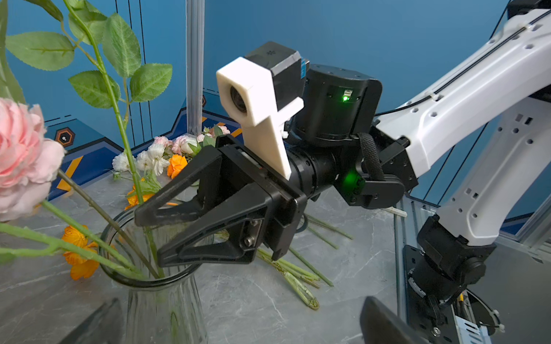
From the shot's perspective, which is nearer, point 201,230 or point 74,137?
point 201,230

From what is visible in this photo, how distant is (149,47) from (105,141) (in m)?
0.278

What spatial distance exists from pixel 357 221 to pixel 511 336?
0.294 meters

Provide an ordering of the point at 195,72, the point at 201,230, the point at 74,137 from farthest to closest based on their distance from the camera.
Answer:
the point at 195,72, the point at 74,137, the point at 201,230

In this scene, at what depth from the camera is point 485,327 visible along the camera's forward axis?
47.4 centimetres

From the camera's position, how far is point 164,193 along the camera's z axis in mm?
169

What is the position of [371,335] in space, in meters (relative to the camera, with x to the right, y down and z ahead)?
(0.034, 0.056, 0.095)

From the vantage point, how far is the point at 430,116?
0.276 metres

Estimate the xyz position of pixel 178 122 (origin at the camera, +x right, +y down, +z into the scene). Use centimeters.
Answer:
(-36.6, -17.4, 87.0)

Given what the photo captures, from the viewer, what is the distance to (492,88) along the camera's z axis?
0.890 ft

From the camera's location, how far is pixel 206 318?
1.205 ft

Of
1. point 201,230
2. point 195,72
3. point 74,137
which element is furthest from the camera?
point 195,72

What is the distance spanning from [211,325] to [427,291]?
1.259ft

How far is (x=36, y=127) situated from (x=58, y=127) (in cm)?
51.3

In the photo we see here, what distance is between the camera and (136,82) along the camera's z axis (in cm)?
22.5

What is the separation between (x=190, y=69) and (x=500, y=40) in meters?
0.786

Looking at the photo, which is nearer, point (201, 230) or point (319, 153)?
point (201, 230)

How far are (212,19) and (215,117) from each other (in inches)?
11.78

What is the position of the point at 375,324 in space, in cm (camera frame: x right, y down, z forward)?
(3.4, 5.0, 9.2)

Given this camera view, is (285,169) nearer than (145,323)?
Yes

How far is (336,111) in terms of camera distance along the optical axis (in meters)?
0.221

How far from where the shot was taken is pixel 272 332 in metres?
0.377

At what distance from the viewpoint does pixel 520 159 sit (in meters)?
0.351
